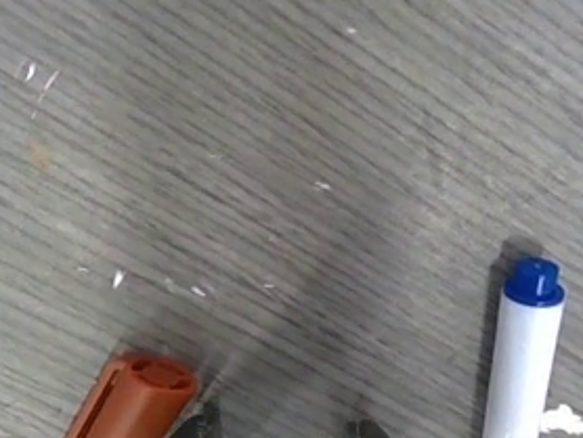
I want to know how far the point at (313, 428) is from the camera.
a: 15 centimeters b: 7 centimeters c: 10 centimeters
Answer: a: 15 centimeters
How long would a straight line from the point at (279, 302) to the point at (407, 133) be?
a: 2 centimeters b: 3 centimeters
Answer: b: 3 centimeters
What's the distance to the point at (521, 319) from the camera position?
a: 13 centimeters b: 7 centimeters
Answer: a: 13 centimeters
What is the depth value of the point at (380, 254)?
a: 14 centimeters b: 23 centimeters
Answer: a: 14 centimeters
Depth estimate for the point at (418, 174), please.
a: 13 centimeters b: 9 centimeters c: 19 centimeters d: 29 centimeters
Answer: a: 13 centimeters
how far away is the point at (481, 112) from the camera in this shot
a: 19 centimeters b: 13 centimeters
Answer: b: 13 centimeters
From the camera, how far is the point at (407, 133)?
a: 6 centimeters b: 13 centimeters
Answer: b: 13 centimeters
